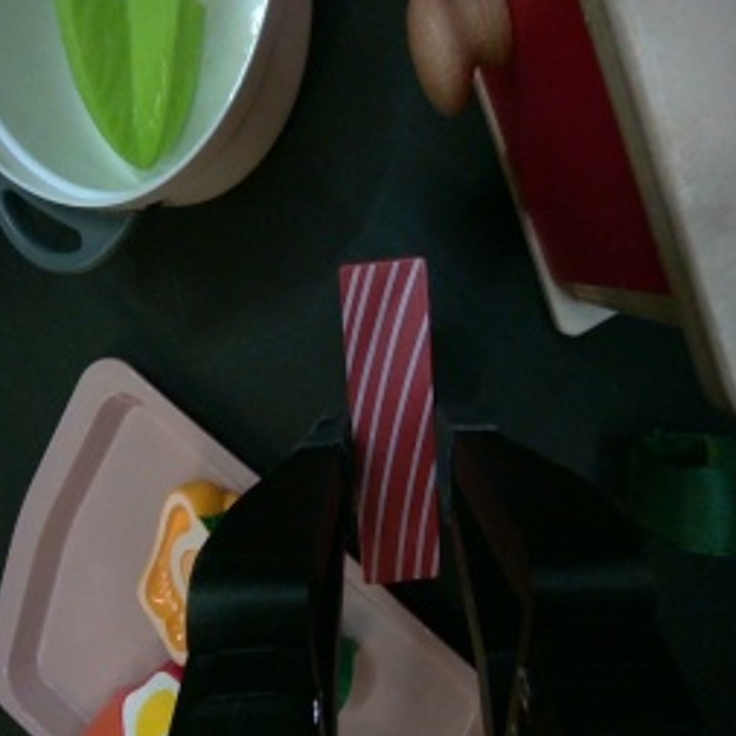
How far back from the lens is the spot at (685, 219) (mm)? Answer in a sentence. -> The camera is 67 millimeters from the spot at (685, 219).
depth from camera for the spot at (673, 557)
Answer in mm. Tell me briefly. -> About 184 millimeters from the camera.
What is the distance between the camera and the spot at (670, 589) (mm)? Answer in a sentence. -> The spot at (670, 589) sits about 186 millimeters away.
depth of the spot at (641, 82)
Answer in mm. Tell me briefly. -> Estimated at 67 millimeters.
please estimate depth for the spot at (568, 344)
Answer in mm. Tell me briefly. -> 184 millimeters, roughly.
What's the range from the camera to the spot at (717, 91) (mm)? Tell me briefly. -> Looks like 65 millimeters.
